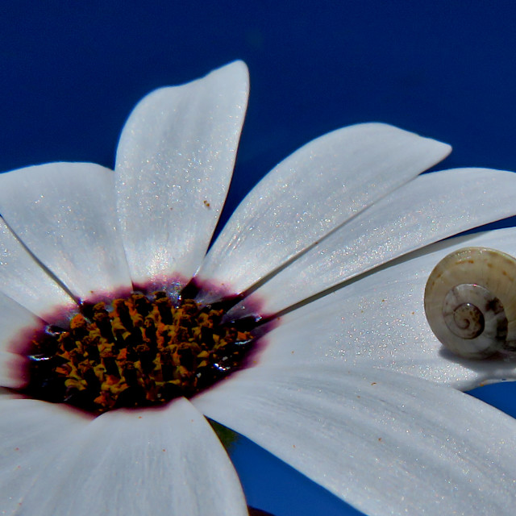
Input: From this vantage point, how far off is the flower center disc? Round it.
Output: roughly 7 cm
